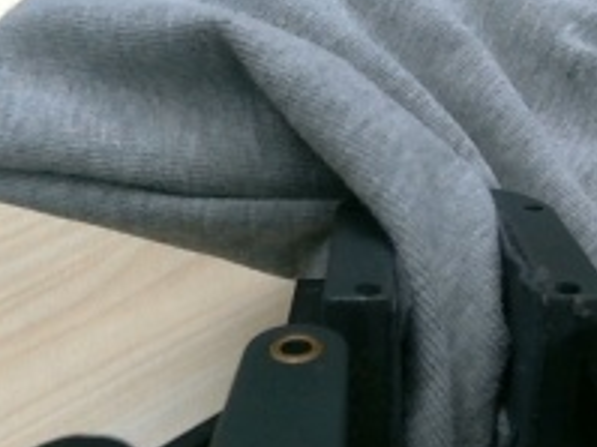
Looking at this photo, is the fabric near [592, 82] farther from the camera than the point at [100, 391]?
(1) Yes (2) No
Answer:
2
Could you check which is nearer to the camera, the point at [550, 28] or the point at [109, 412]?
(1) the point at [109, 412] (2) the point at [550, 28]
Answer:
2
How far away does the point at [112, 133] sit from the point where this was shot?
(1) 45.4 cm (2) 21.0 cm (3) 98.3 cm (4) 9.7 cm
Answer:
4
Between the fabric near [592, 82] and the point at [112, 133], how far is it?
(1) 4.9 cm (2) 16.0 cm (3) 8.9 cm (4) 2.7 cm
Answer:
3
